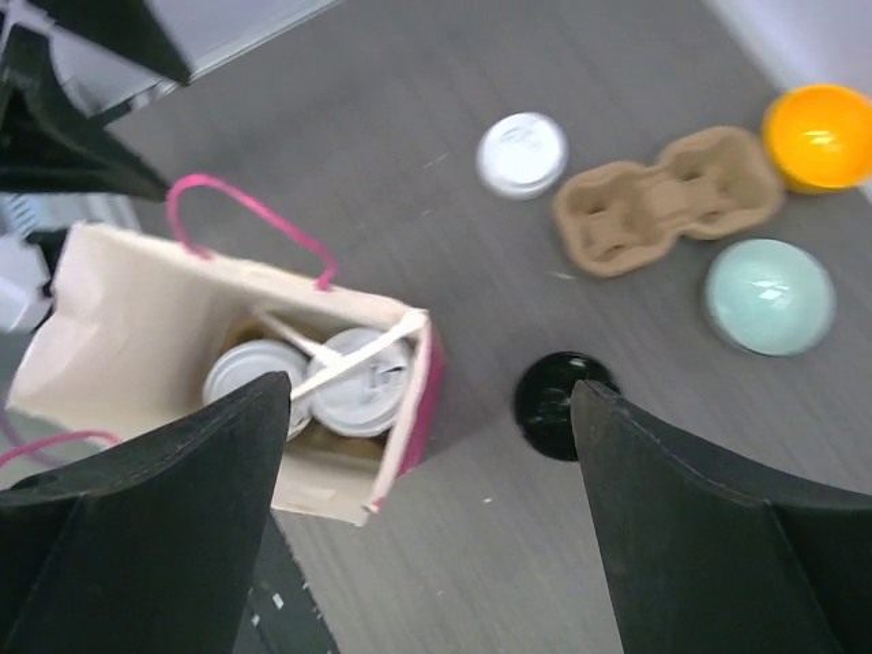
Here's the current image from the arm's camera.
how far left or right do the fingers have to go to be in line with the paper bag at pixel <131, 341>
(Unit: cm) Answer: Left: 20.3 cm
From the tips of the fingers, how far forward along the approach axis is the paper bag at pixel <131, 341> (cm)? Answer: 13.7 cm
